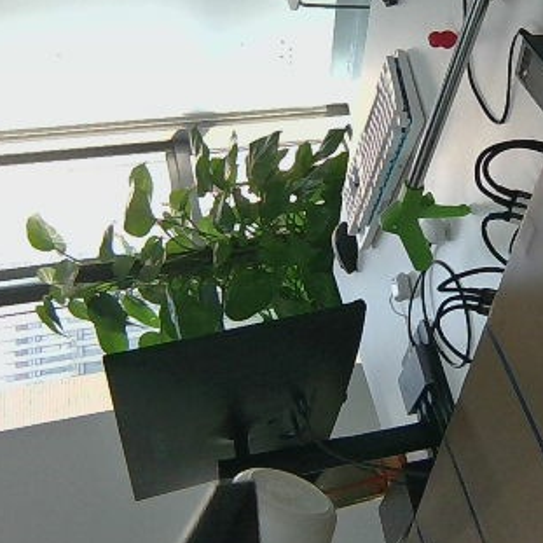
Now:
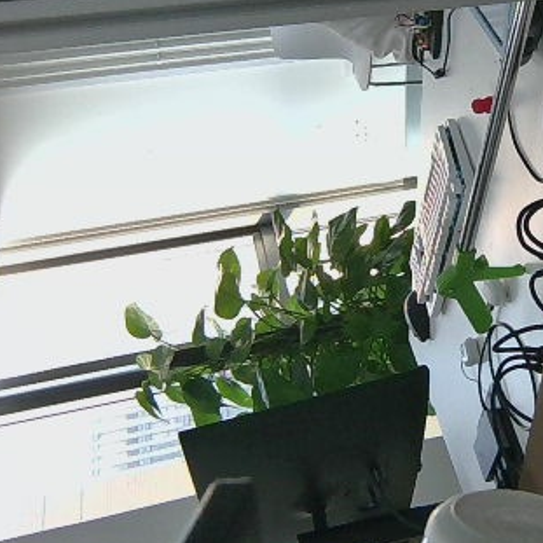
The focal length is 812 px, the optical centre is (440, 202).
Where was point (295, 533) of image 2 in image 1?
[216, 459]
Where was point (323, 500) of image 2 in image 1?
[246, 427]
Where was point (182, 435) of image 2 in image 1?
[99, 358]
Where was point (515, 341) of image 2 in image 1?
[455, 280]
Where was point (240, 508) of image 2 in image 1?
on the gripper
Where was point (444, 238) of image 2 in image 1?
[383, 171]
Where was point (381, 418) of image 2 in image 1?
[313, 350]
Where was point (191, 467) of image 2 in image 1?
[113, 393]
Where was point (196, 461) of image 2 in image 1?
[118, 388]
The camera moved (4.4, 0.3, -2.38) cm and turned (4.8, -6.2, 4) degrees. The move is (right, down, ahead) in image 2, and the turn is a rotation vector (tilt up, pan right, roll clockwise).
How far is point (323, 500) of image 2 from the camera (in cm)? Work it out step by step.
In image 1: (246, 427)
Lens distortion: small
Without the rotation = (246, 427) rotated by (-4.8, 6.2, -4) degrees = (351, 507)
Shift in x = 351 − 323 = 28 px
Pixels from centre = 351 − 440 = -89 px
Depth = (focal length × move right − pixels from centre × move ahead) / shift = (812 × 4.4 − (-89) × (-2.38)) / 28 = (3572.8 − 211.82) / 28 = 3360.98 / 28 = 120.0 cm
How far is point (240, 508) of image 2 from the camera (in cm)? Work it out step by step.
In image 1: it moves with the camera, so can't triangulate
Depth by eye ≈ 13.4 cm
